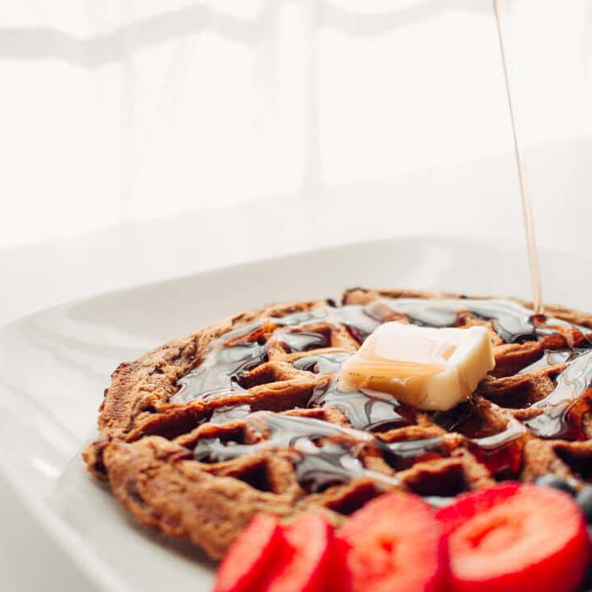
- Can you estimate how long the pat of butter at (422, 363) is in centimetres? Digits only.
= 4.0
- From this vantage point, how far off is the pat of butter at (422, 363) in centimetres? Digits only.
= 41.0
